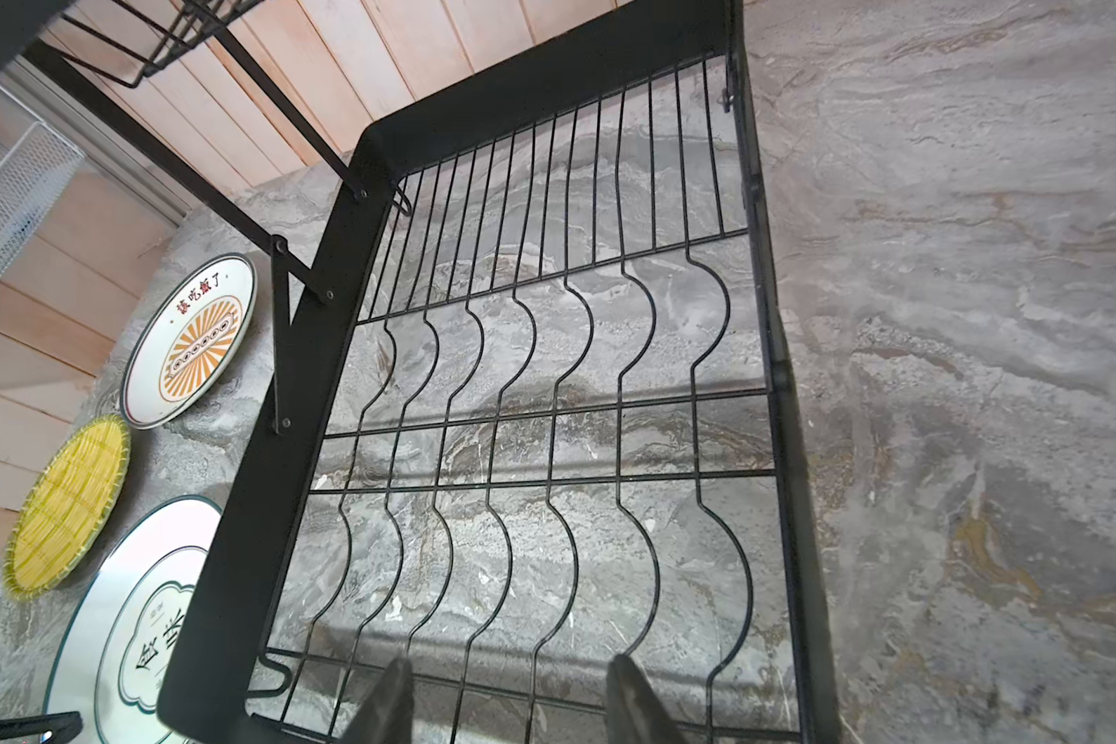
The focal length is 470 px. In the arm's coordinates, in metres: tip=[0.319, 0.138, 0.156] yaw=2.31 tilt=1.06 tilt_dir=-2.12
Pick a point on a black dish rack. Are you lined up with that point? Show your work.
Black dish rack: pixel (664, 50)
Where the gripper would land if it went straight down: (647, 691)
Error right in the picture ≈ 0.077 m
Error up in the picture ≈ 0.360 m
Picture right, in the arm's axes = (cos(yaw), sin(yaw)) = (cos(2.31), sin(2.31)) = (-0.674, 0.739)
Picture up, in the arm's axes = (-sin(yaw), cos(yaw)) = (-0.739, -0.674)
Move = error right × picture right + error up × picture up = 0.077 × (-0.674, 0.739) + 0.360 × (-0.739, -0.674) = (-0.318, -0.186) m
New position = tip + move = (0.319, 0.138) + (-0.318, -0.186) = (0.001, -0.048) m
Distance to move = √((-0.318)² + (-0.186)²) = 0.368 m
Lined up (within 0.02 m)? 0.368 ≥ 0.02, so no
